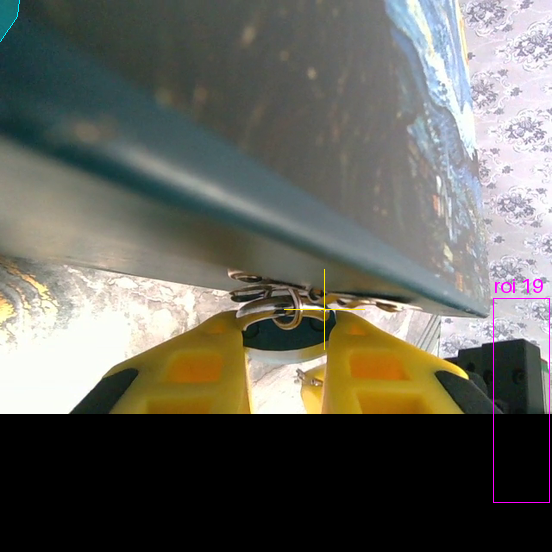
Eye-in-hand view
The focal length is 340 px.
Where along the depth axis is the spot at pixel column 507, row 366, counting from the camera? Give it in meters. 0.151 metres
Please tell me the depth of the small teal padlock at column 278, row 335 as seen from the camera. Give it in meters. 0.080 metres
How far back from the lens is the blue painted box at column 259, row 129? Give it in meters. 0.046 metres
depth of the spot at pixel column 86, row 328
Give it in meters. 0.112 metres
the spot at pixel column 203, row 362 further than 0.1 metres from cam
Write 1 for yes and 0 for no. 0
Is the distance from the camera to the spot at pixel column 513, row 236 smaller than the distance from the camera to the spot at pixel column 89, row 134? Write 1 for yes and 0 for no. 0
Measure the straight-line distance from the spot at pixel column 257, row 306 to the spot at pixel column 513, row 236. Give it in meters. 0.603 metres
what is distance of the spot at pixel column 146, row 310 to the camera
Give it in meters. 0.129 metres
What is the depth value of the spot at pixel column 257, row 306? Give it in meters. 0.083 metres
